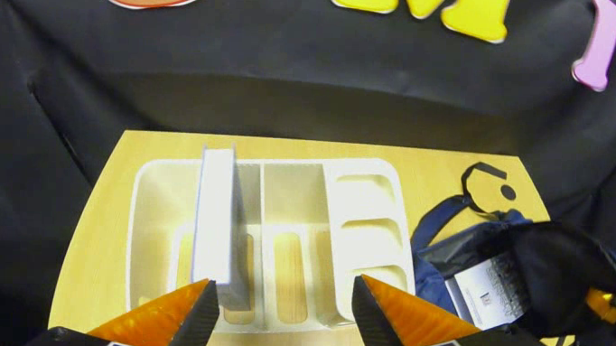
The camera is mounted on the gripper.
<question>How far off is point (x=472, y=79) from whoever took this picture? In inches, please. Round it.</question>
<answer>19</answer>
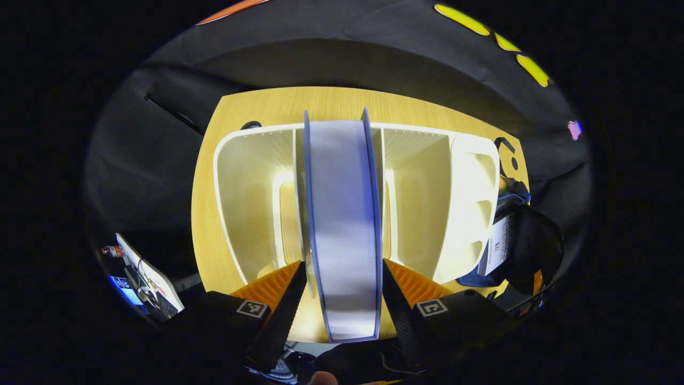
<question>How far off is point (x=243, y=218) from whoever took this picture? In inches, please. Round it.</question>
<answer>7</answer>
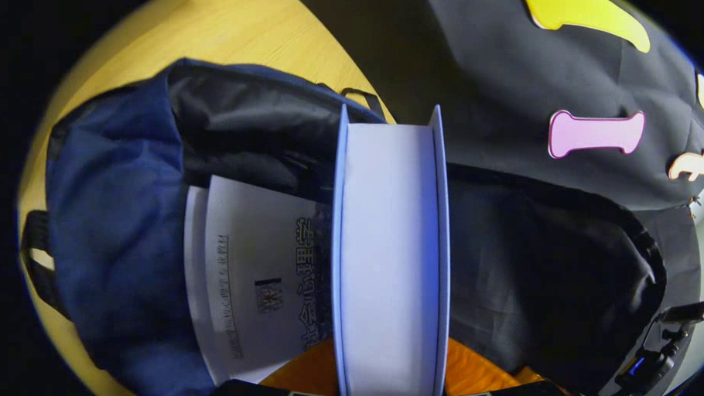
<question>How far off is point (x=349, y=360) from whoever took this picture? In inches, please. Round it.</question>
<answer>3</answer>
